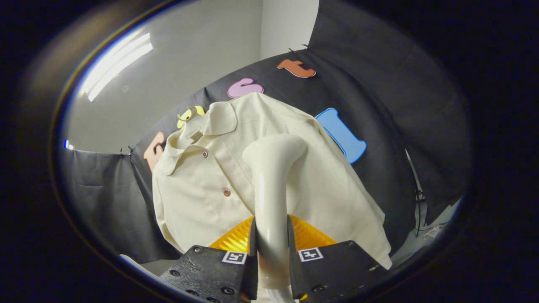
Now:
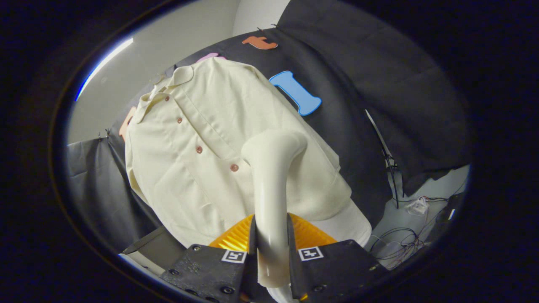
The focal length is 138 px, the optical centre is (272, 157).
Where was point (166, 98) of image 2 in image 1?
[203, 153]
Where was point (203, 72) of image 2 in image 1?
[250, 119]
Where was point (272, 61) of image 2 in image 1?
[313, 93]
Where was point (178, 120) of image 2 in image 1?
[226, 193]
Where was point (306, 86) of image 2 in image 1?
[351, 127]
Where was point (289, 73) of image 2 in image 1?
[334, 111]
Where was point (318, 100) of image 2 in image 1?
[363, 144]
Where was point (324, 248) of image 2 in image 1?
on the gripper
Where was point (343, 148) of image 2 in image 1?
[384, 194]
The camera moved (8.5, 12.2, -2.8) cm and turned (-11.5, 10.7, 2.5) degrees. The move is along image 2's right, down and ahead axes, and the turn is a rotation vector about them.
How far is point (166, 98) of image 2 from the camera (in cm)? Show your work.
Same point in image 1: (203, 153)
Lens distortion: too large to triangulate
Estimated depth ≈ 23.8 cm
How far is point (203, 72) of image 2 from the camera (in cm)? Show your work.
Same point in image 1: (250, 119)
Lens distortion: too large to triangulate
Estimated depth ≈ 26.3 cm
